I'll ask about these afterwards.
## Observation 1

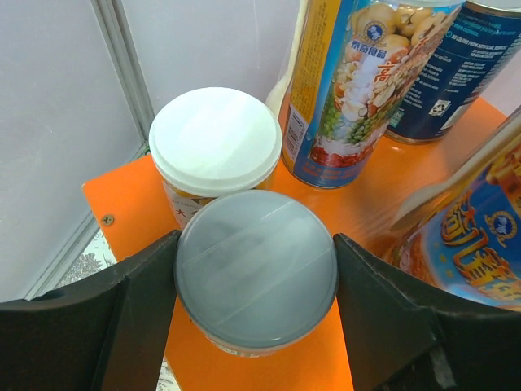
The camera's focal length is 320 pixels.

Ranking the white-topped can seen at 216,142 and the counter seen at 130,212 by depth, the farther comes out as the counter.
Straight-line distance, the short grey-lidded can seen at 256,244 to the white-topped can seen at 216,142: 5.4 cm.
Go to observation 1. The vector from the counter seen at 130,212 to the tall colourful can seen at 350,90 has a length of 15.5 cm.
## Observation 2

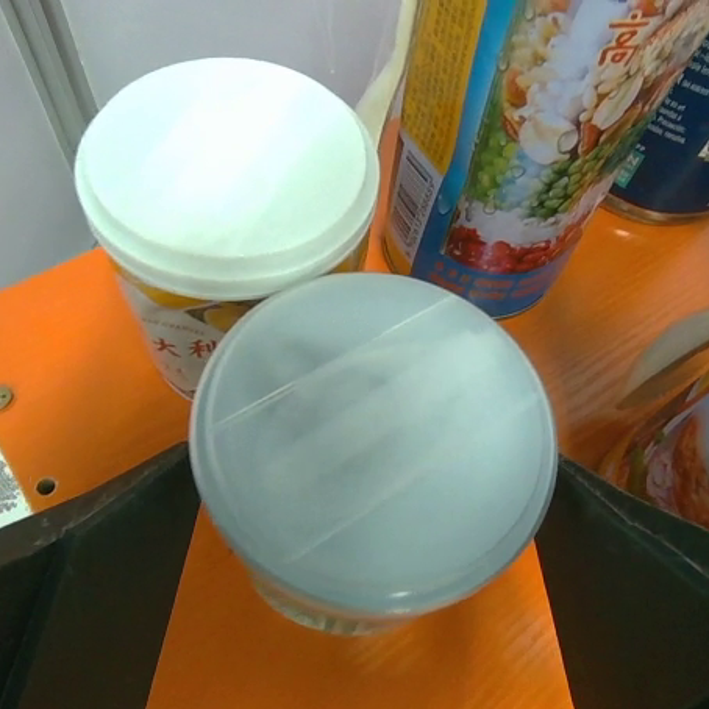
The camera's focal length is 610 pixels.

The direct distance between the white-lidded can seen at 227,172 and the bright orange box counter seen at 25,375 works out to 10.0 cm.
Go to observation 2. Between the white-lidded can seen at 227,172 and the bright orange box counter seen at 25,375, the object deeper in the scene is the bright orange box counter.
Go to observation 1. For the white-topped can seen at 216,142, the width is 6.5 cm.
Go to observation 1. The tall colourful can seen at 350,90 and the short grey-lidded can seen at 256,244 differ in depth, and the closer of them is the short grey-lidded can.
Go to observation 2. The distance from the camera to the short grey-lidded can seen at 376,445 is 10.9 cm.
